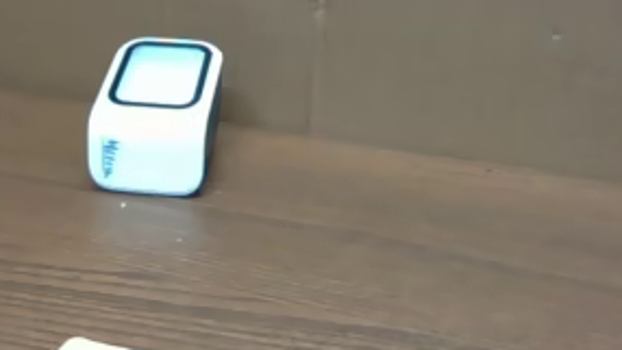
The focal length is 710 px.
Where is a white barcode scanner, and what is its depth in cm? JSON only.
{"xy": [153, 122], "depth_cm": 51.6}
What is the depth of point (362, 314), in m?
0.409
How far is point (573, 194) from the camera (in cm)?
54.9
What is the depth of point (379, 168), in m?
0.586
